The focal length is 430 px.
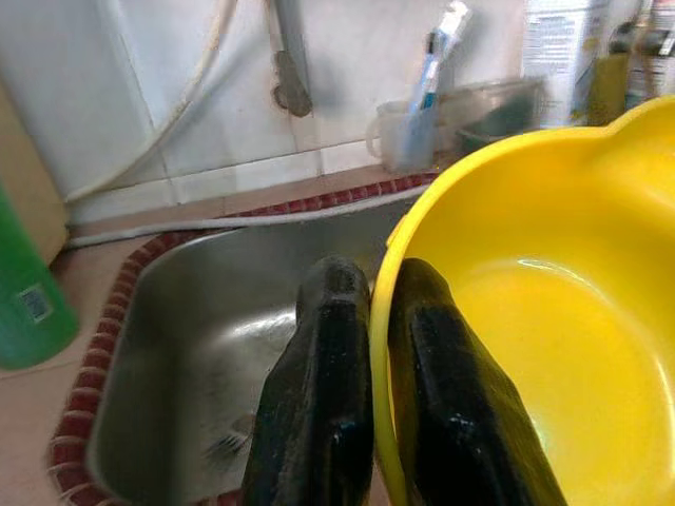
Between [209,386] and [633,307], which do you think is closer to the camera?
[633,307]

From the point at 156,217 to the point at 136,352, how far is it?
20.4 centimetres

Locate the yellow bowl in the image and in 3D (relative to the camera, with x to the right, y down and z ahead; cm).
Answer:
(550, 315), at (6.9, 2.2, 14.0)

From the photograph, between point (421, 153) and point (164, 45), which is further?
point (421, 153)

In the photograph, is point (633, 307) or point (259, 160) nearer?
point (633, 307)

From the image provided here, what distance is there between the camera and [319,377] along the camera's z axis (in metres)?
0.061

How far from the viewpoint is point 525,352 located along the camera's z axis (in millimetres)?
135

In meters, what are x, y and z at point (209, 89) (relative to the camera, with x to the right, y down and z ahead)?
(-0.151, -0.183, 0.484)

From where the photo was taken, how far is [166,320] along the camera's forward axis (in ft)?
1.441

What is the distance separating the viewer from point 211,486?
0.361 metres

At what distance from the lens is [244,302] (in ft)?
1.693

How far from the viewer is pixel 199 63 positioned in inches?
17.45

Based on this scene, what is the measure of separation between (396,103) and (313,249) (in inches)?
8.15

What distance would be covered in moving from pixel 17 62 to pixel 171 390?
0.366m

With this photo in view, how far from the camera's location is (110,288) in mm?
392

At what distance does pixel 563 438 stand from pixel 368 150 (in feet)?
1.554

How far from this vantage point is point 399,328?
0.243ft

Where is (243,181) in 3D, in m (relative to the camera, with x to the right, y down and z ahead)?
(-0.126, -0.087, 0.546)
